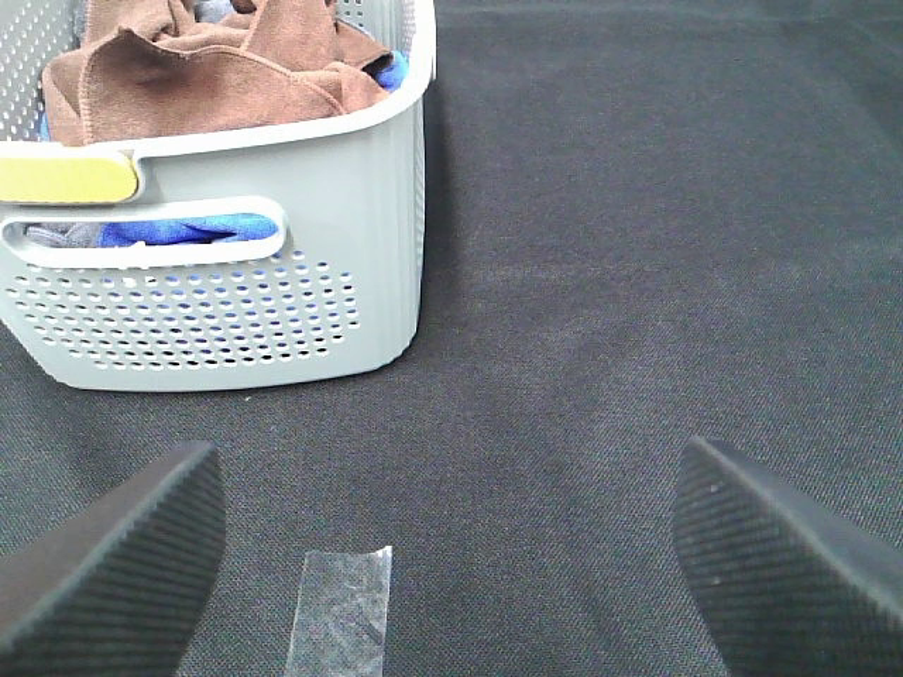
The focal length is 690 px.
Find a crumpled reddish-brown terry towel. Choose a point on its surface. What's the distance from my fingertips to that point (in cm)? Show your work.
Where the fingertips would meet: pixel (448, 490), depth: about 12.1 cm
Crumpled reddish-brown terry towel: pixel (212, 64), depth: about 44.6 cm
Forward = object depth - fingertip depth = 44.6 - 12.1 = 32.5 cm
Right of the fingertips: about -15.0 cm
Down from the fingertips: about -18.7 cm
Total distance = sqrt(forward^2 + right^2 + down^2) = sqrt(32.5^2 + (-15.0)^2 + (-18.7)^2) = 40.4 cm
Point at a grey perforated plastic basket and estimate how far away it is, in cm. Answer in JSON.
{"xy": [282, 302], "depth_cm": 36.0}
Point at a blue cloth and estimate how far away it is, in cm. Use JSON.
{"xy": [184, 230], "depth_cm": 33.5}
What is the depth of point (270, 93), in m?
0.459
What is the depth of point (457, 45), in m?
0.685
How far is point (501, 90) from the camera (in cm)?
63.4
